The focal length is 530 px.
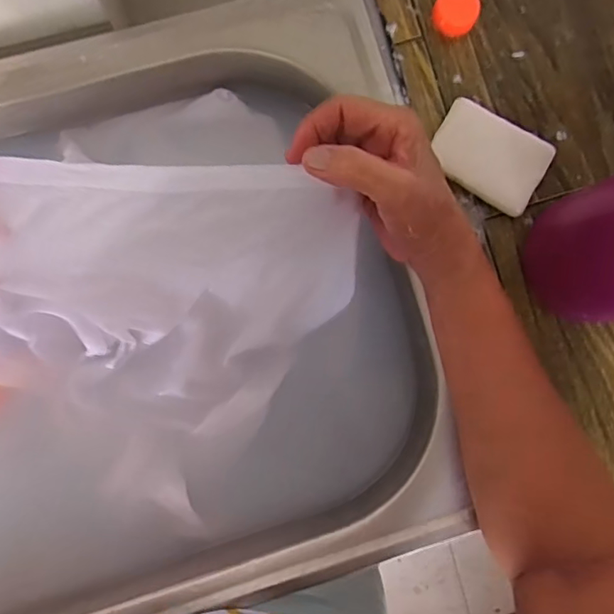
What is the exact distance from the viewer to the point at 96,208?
289 mm

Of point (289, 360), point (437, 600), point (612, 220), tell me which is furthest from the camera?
point (437, 600)

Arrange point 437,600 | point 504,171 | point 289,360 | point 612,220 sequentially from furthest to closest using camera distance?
point 437,600, point 289,360, point 504,171, point 612,220

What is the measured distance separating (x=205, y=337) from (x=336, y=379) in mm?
105

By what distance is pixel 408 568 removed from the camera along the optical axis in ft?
3.717

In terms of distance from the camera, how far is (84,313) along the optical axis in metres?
0.337

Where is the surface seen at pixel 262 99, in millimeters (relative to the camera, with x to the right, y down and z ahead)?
(-35, -163, 416)

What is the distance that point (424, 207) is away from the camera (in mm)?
298

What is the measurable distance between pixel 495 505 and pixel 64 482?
30.4 cm

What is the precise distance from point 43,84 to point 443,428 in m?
0.367

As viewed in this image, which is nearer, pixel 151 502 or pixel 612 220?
pixel 612 220

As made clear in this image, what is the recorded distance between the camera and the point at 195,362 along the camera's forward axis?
397 millimetres

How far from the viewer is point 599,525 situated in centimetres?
29.3

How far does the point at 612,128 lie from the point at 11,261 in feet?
1.344

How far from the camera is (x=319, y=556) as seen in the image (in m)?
0.353

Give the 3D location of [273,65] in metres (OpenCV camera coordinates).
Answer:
(-0.025, -0.174, 0.384)

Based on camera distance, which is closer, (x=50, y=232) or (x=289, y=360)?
(x=50, y=232)

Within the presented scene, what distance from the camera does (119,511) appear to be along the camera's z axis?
1.271 ft

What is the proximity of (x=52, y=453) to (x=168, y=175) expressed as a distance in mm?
238

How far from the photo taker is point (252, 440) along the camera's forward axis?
0.397 meters

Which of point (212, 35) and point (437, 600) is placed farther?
point (437, 600)

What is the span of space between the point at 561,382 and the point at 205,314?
0.261 m

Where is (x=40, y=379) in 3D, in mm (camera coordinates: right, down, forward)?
(-200, 55, 393)
